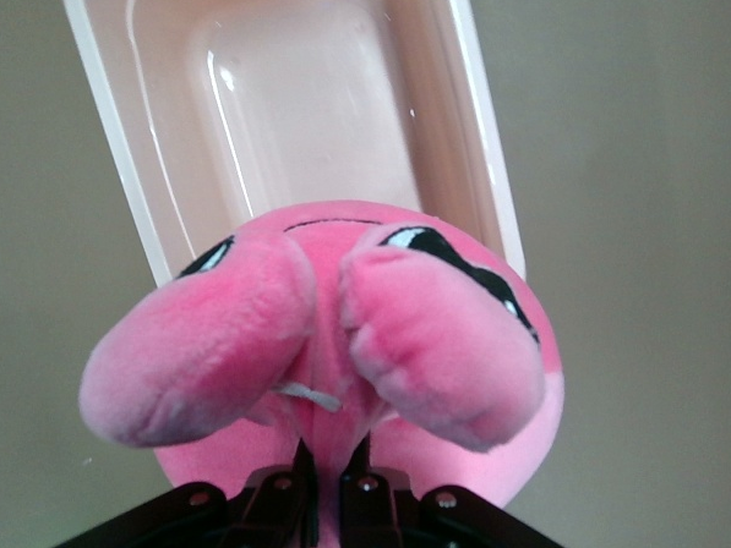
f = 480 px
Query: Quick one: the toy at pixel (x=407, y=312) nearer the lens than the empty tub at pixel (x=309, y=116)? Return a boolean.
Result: True
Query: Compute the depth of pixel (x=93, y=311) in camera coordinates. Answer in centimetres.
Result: About 46.2 cm.
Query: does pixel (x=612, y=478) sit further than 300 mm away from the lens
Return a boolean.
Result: True
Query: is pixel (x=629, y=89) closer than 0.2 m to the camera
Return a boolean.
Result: False
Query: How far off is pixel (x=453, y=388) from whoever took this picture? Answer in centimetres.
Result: About 10.1 cm.
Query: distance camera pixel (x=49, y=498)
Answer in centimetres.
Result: About 49.3 cm.
